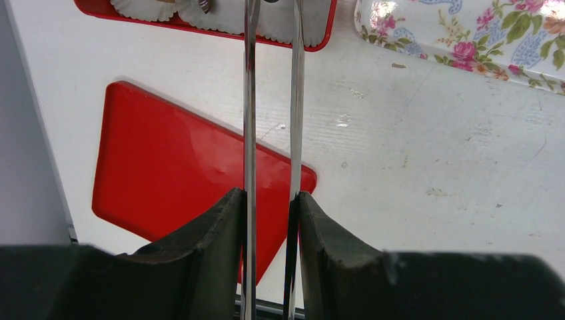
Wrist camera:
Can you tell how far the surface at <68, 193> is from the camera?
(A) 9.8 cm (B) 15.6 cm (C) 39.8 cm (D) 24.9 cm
(C) 39.8 cm

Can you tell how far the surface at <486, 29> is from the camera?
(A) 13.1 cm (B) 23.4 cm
(B) 23.4 cm

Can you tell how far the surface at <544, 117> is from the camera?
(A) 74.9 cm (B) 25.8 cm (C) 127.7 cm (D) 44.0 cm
(B) 25.8 cm

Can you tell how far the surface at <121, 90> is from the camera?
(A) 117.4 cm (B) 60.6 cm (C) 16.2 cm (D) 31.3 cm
(D) 31.3 cm

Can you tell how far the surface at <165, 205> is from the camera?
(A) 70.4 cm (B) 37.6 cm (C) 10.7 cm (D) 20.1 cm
(B) 37.6 cm

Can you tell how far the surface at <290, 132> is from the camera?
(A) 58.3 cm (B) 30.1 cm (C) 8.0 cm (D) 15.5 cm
(B) 30.1 cm

